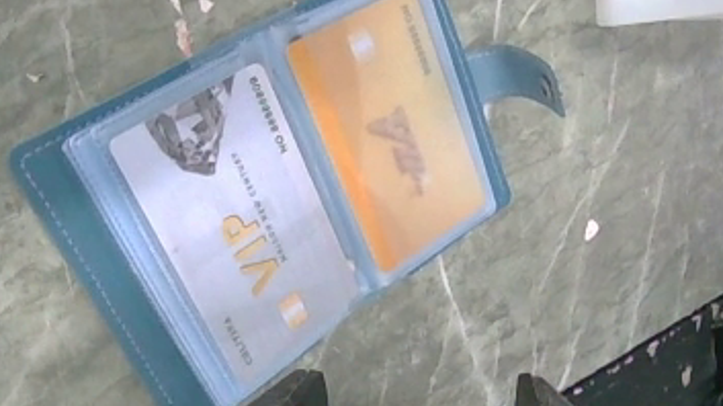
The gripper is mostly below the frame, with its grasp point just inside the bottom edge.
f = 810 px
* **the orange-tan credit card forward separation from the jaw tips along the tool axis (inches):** 5.8
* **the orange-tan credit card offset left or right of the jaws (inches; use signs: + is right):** -1.2
